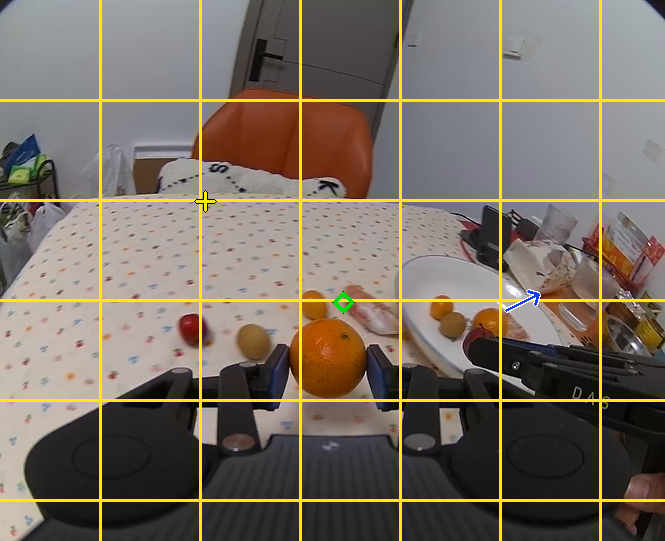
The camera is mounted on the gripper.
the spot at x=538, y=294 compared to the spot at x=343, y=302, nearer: spot at x=343, y=302
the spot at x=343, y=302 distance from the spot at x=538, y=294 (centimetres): 33.4
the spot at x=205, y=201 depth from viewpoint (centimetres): 42.6
